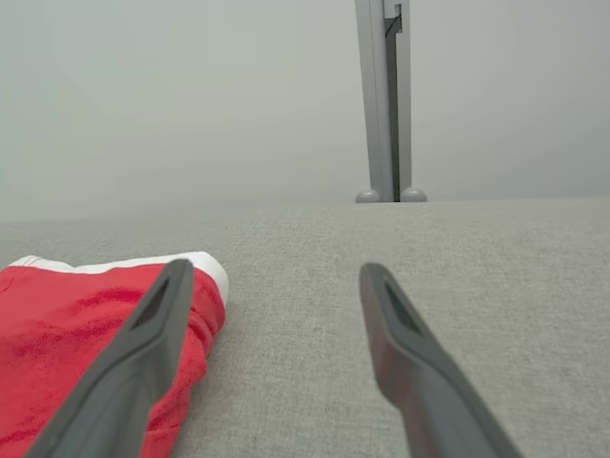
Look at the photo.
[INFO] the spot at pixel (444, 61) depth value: 59cm
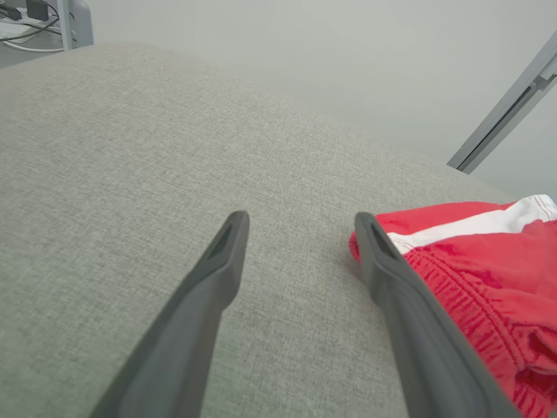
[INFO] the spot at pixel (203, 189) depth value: 21cm
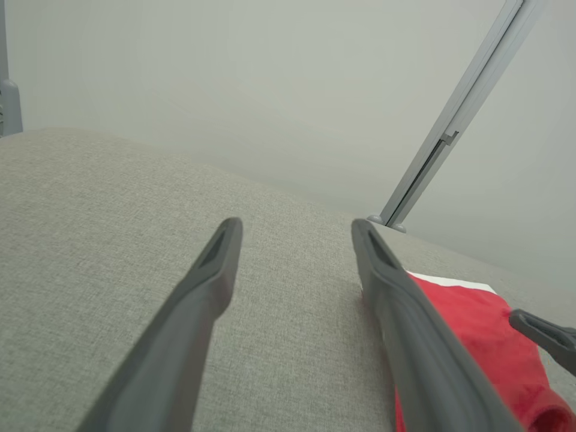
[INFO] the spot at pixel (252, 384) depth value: 19cm
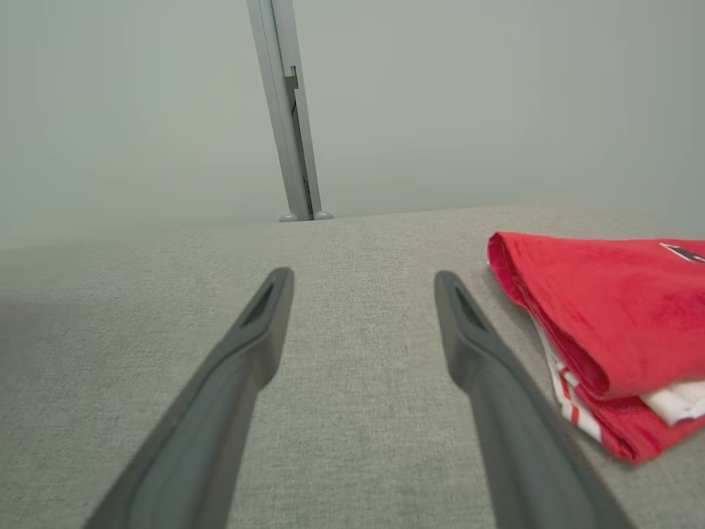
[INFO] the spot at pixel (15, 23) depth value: 56cm
